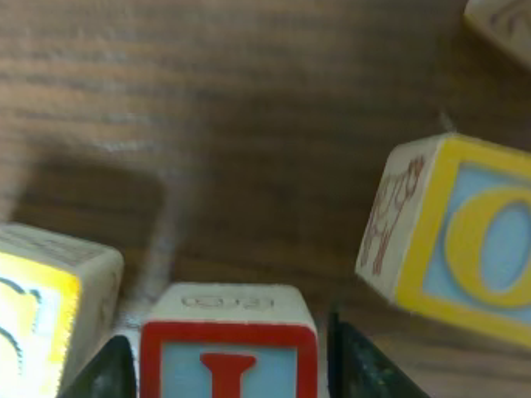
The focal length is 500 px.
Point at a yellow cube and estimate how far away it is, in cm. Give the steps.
Position in the image: (488, 226)
Endpoints: (458, 324), (511, 149)
Size in the image = √((511 - 458)² + (324 - 149)²) = 183 px
Actual size ≈ 3.0 cm
Distance = focal length × actual size / size in the image = 500 × 3.0 / 183 = 8.2 cm
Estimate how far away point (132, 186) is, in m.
0.115
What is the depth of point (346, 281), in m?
0.113
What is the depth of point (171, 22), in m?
0.114
